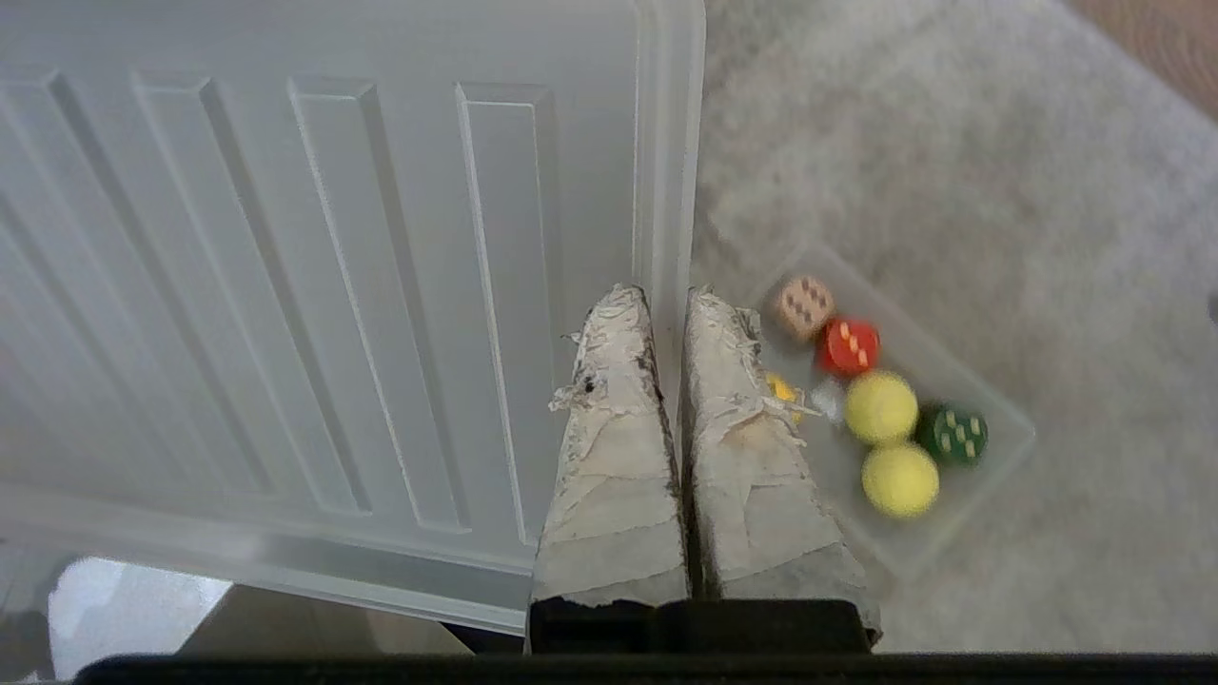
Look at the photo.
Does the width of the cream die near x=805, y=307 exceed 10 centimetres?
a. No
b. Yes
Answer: a
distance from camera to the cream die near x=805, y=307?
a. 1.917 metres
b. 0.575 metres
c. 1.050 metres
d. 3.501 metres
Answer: b
